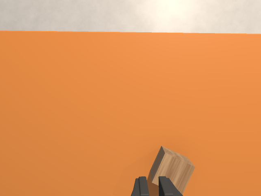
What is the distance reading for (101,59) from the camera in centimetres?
31.9

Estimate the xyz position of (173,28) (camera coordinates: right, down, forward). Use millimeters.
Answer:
(220, -354, 1052)

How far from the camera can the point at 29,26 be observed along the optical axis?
3.543 feet

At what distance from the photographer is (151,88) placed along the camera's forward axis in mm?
317

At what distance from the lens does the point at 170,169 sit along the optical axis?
27.3 centimetres

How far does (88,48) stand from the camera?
0.320 meters

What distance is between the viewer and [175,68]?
1.034 ft

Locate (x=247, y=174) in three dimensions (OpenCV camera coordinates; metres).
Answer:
(0.176, 0.115, 0.312)

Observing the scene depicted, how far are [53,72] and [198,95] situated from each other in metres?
0.229

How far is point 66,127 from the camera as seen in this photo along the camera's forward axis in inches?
12.68

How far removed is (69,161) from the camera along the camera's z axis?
0.322 metres

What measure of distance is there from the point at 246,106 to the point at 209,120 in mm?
59

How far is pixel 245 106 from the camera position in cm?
31.2

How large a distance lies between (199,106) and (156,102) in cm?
6.5

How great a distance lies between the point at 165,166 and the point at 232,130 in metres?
0.122

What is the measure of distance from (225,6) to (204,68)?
914 millimetres

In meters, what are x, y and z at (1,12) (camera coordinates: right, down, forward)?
(-0.693, -0.457, 1.085)
